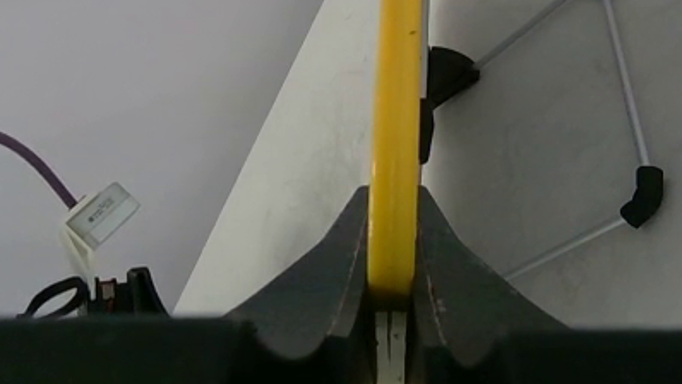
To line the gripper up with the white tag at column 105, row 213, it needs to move 18.5 cm left.
